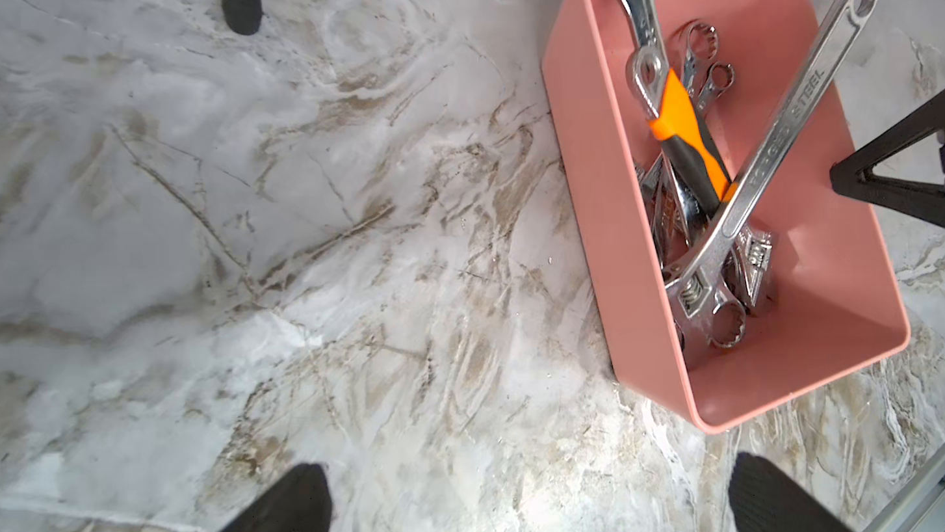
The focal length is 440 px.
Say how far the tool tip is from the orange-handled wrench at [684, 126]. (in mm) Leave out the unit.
184

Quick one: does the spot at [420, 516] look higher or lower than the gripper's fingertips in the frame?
lower

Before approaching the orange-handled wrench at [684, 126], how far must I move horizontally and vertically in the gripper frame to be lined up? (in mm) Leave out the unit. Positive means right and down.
(79, -32)

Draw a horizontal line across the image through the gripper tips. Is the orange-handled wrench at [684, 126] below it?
no

